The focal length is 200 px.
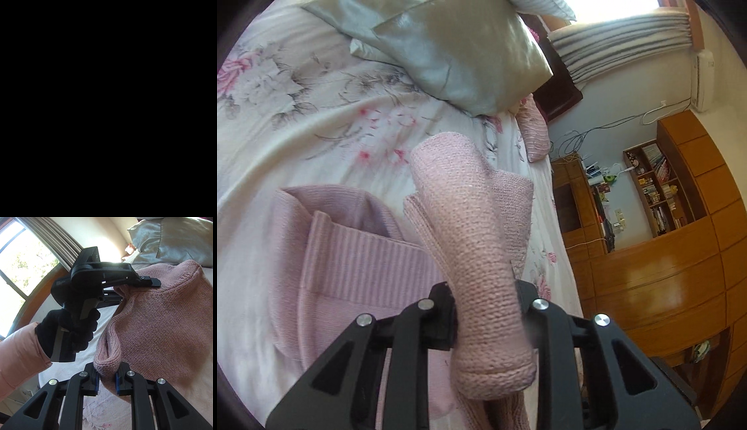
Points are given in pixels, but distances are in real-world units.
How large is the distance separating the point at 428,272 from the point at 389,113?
0.255 metres

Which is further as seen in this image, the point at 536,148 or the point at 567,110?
the point at 567,110

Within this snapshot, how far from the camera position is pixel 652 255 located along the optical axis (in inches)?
52.37

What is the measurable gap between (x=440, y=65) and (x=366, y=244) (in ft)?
1.304

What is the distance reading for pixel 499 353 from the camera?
6.7 cm

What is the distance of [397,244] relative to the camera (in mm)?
211

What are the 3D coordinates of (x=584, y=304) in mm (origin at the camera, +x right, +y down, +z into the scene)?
(930, 803, 1579)

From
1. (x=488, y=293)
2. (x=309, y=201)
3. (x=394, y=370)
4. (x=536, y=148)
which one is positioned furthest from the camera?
(x=536, y=148)

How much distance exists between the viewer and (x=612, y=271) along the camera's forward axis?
1.538 meters

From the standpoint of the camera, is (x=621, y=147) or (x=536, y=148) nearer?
(x=536, y=148)

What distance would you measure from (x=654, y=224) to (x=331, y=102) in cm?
260.0

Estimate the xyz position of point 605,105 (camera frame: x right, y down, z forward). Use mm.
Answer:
(1205, -1103, 1525)

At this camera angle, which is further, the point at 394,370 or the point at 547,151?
the point at 547,151

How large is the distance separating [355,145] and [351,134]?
0.019 m

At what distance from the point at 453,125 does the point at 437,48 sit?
19.3 cm

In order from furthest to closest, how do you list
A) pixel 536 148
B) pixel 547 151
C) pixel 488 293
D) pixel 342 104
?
pixel 547 151 > pixel 536 148 > pixel 342 104 > pixel 488 293

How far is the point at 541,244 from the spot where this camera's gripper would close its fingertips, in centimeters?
54.7

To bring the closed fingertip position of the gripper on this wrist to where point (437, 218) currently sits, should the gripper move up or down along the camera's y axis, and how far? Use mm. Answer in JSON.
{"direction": "up", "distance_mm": 34}

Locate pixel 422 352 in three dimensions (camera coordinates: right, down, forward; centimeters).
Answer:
(-2.1, 4.8, 5.8)

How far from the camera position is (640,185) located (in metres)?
1.915

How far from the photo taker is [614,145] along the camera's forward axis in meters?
2.041

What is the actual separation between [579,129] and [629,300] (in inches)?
69.70

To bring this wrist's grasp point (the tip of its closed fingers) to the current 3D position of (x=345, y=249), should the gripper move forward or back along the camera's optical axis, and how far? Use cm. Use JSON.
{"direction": "forward", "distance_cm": 4.6}

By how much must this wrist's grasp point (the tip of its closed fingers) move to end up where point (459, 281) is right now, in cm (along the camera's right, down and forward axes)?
(-1.0, -0.6, -4.3)

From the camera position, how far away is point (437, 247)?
103 mm

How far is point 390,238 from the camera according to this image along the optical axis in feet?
0.688

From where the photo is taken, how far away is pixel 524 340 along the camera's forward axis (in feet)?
0.241
